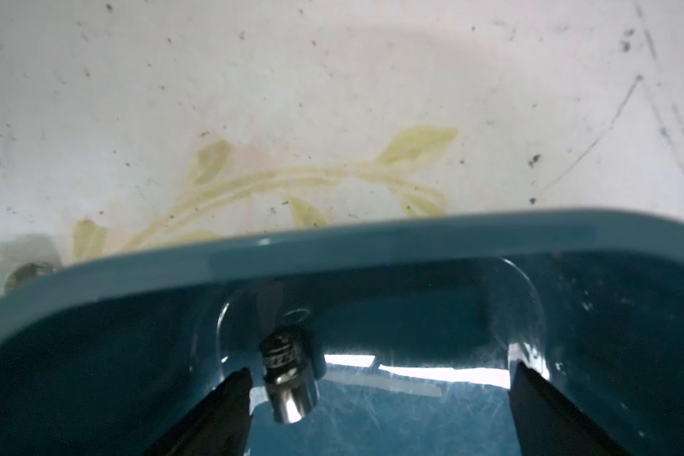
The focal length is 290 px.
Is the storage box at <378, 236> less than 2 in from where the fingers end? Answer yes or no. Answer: no
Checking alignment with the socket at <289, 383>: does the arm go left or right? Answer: left
